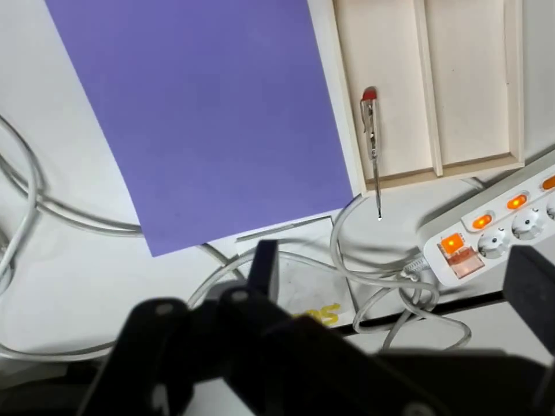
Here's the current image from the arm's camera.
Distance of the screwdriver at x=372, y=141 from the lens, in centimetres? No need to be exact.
46 cm
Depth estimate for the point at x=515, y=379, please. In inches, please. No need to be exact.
3 in
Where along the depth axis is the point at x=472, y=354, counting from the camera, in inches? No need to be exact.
4 in
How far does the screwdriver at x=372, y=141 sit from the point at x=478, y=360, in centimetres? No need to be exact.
39 cm
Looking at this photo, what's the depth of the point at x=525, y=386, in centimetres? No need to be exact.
8 cm
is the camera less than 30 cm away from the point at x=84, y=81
no
